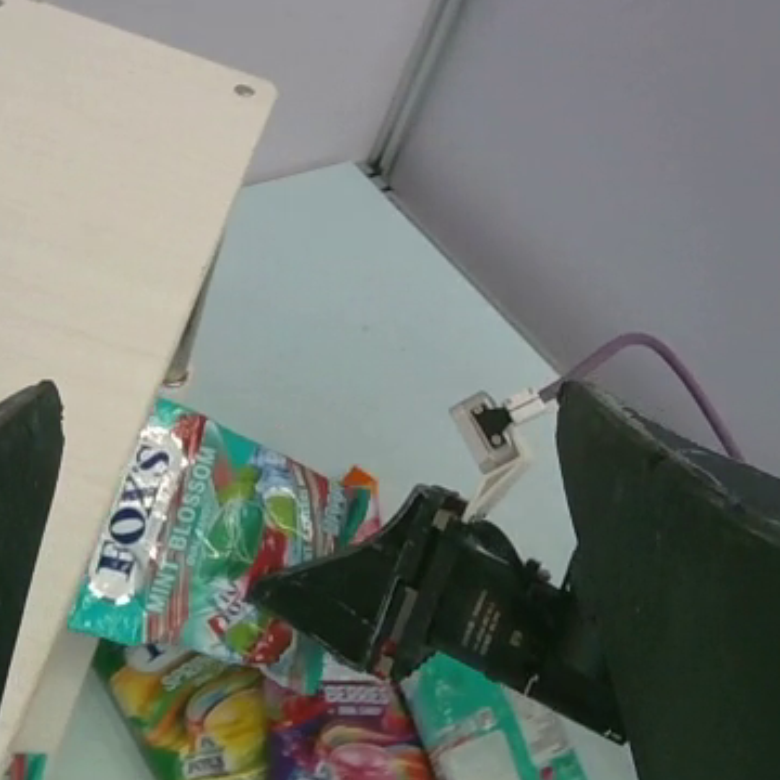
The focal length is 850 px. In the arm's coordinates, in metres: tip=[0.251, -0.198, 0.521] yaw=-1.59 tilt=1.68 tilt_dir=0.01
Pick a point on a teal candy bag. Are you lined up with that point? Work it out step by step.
Teal candy bag: pixel (215, 512)
Going straight down, the gripper lands at: (166, 724)
Gap right in the picture ≈ 0.030 m
Gap up in the picture ≈ 0.167 m
Picture right, in the arm's axes = (cos(yaw), sin(yaw)) = (cos(-1.59), sin(-1.59)) = (-0.019, -1.000)
Picture up, in the arm's axes = (-sin(yaw), cos(yaw)) = (1.000, -0.019)
Move = gap right × picture right + gap up × picture up = 0.030 × (-0.019, -1.000) + 0.167 × (1.000, -0.019) = (0.166, -0.033) m
Target = tip + move = (0.251, -0.198) + (0.166, -0.033) = (0.417, -0.231) m
Distance to move = √(0.166² + (-0.033)²) = 0.169 m
Lined up (within 0.02 m)? 0.169 ≥ 0.02, so no
